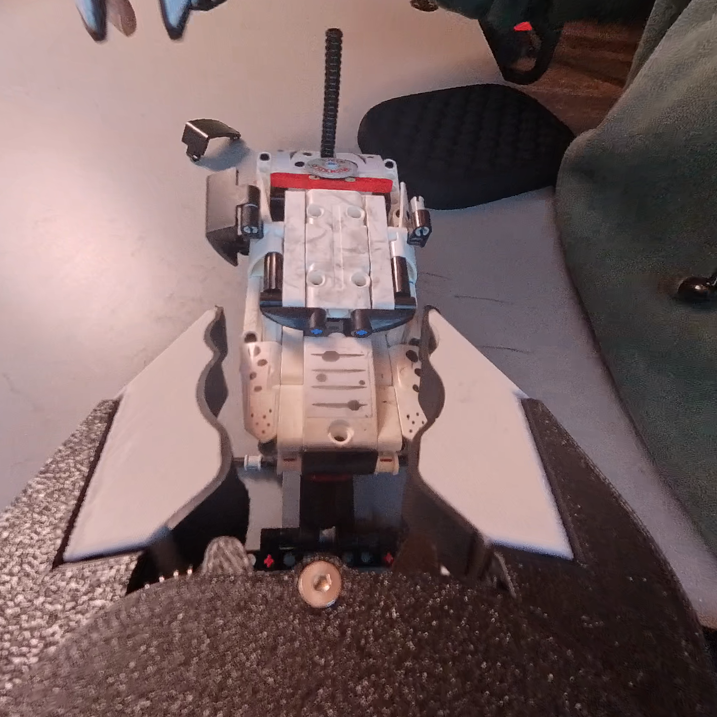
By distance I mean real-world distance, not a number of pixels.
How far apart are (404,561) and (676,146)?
0.242 meters

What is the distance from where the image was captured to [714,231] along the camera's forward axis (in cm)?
18.4

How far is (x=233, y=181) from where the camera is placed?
0.138 meters

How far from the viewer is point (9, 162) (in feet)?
0.799

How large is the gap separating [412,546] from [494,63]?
19.96 inches

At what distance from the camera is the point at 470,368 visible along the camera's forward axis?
105mm

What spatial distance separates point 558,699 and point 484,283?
0.240m

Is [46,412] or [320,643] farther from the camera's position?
[46,412]

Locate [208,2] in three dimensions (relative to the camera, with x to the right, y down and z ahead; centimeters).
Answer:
(-7.5, -17.6, 17.3)

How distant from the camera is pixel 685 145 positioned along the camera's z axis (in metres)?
0.191

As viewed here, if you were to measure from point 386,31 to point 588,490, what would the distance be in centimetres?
52.2

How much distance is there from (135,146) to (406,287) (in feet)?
0.896

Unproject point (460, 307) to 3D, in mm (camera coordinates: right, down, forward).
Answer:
(65, -34, 246)

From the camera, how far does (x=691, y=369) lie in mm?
188

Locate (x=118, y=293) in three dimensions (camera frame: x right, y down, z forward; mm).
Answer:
(-145, -40, 211)

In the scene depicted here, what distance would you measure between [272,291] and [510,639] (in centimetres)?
10.5

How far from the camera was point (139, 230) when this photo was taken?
0.767ft

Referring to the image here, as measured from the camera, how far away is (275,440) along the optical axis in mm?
112

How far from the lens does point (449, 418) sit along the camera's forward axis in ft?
0.289
